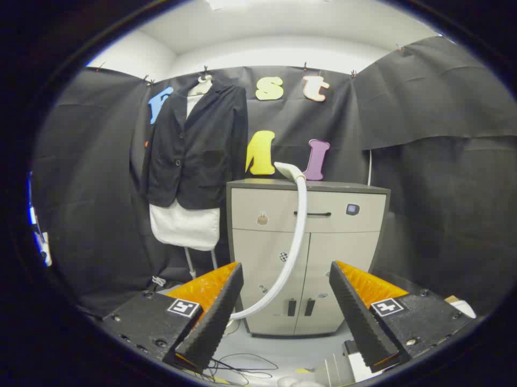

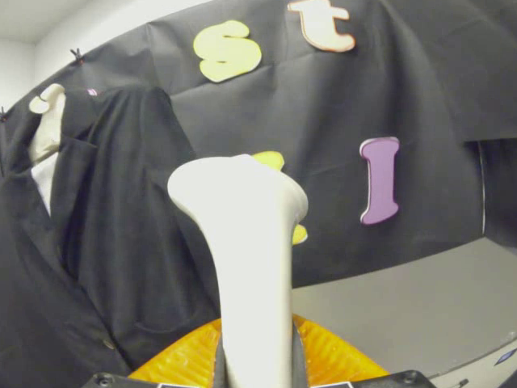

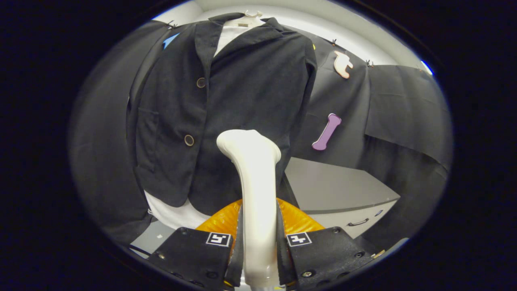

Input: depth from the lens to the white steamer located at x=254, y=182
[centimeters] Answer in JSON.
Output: {"result_cm": 12.2}
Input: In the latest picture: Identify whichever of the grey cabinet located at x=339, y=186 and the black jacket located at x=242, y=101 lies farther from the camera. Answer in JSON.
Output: {"result": "grey cabinet"}
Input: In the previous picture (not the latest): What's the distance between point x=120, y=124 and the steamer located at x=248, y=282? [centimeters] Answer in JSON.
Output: {"result_cm": 31.6}
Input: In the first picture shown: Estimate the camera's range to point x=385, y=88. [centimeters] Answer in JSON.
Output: {"result_cm": 56.9}
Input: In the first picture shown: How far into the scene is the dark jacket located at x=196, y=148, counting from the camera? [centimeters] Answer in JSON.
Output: {"result_cm": 64.5}
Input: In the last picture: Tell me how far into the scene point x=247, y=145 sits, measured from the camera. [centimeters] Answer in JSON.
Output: {"result_cm": 14.3}
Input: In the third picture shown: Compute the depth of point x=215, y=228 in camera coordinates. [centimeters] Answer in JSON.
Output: {"result_cm": 7.6}
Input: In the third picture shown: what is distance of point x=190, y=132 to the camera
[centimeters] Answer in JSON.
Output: {"result_cm": 22.4}
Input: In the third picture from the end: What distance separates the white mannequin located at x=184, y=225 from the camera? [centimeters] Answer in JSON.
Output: {"result_cm": 63.8}
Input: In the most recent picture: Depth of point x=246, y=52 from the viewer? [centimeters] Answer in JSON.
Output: {"result_cm": 19.8}
